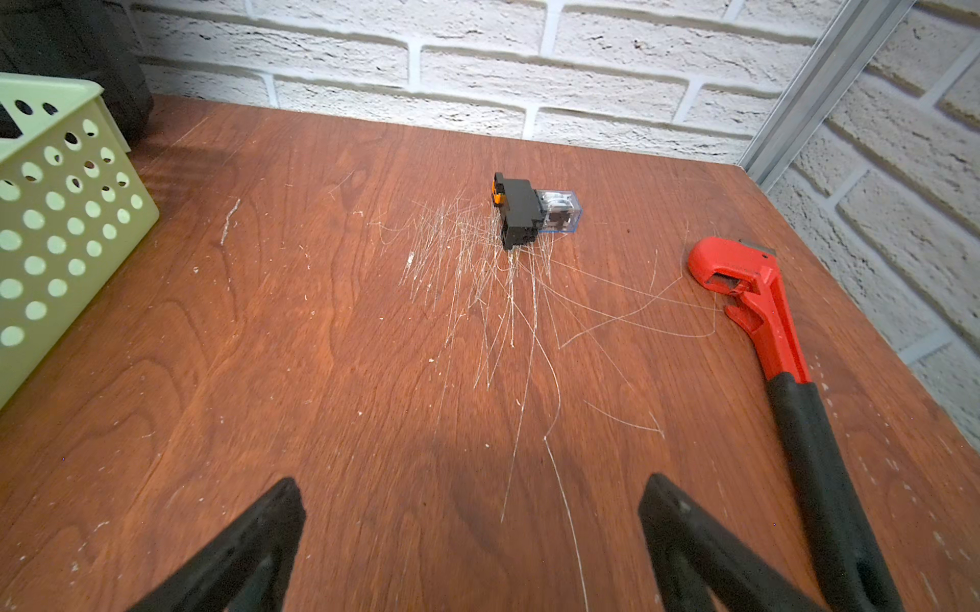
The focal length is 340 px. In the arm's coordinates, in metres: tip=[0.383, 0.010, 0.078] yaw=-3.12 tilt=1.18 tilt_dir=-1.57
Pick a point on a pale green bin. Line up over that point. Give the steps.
Pale green bin: at (79, 211)
Going straight down, the gripper lands at: (459, 541)
Offset right in the image ~ -0.219 m
Offset up in the image ~ 0.142 m
Image right, in the arm's axes = (cos(yaw), sin(yaw)) = (cos(-3.12), sin(-3.12)) = (-1.000, -0.022)
Image up, in the arm's axes = (-sin(yaw), cos(yaw)) = (0.022, -1.000)
Move = offset right * image right + offset up * image up = -0.219 * (-1.000, -0.022) + 0.142 * (0.022, -1.000) = (0.222, -0.137) m
Goal = tip + move = (0.383, 0.010) + (0.222, -0.137) = (0.605, -0.127) m
Distance to move = sqrt(0.222**2 + (-0.137)**2) = 0.261 m
Lined up before the move (within 0.02 m)? 0.261 >= 0.02, so no
